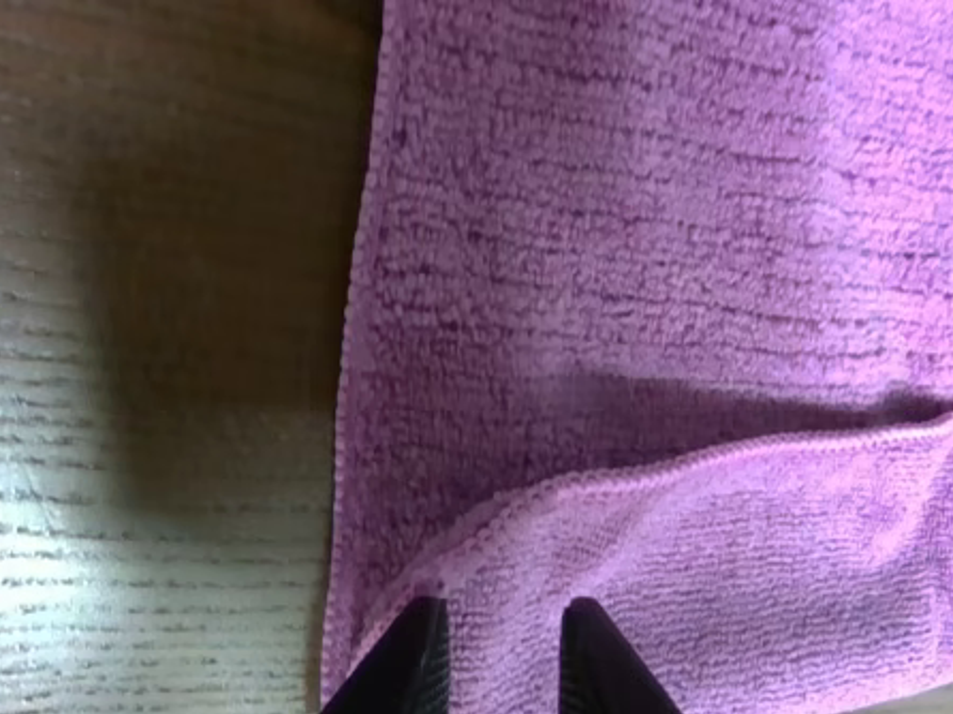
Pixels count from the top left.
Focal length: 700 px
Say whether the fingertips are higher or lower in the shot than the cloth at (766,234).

Lower.

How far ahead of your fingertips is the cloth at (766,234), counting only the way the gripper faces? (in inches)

2.7 in.

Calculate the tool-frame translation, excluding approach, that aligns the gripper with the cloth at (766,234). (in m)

Right by 0.055 m / up by 0.038 m.

